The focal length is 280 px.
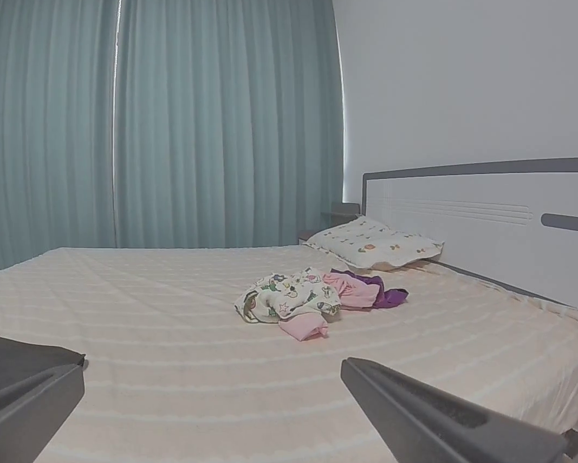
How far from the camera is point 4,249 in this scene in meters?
1.412

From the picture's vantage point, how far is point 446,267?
1212 mm

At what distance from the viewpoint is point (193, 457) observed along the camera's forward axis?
281mm

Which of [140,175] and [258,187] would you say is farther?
[258,187]

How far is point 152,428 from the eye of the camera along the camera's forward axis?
30.9 cm

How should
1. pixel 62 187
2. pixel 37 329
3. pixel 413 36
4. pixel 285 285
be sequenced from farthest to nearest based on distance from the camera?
pixel 62 187
pixel 413 36
pixel 285 285
pixel 37 329

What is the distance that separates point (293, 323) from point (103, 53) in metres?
2.125

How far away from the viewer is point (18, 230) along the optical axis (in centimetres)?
144.0

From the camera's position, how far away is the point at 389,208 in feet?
5.462

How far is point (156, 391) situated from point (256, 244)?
65.50 inches

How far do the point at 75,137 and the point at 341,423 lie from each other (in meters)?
2.133

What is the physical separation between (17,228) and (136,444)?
215.8cm

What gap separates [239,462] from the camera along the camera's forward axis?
29.0 centimetres

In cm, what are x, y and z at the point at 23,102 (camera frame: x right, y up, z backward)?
(-186.1, 98.3, -131.9)

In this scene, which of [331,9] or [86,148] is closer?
[86,148]

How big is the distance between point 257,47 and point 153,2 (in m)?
0.857

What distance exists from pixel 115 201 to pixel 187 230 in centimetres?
54.9

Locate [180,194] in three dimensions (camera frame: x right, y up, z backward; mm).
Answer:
(-738, 259, -1820)

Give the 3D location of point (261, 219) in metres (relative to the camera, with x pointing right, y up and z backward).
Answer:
(-0.196, 0.083, -2.040)

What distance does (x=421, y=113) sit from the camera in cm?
137.4

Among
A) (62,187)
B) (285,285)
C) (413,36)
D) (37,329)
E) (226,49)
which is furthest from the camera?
(226,49)

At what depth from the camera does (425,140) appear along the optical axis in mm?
1371

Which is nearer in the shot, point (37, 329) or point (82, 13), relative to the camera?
point (37, 329)
